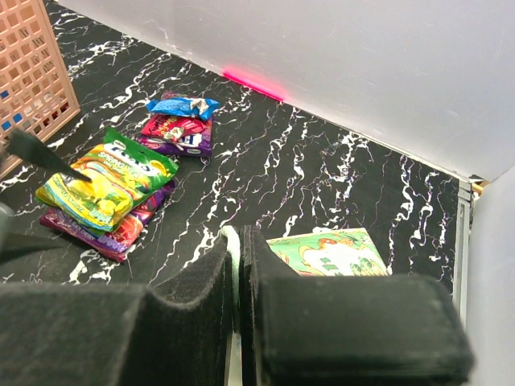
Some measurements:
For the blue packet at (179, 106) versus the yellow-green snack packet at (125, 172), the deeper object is the blue packet.
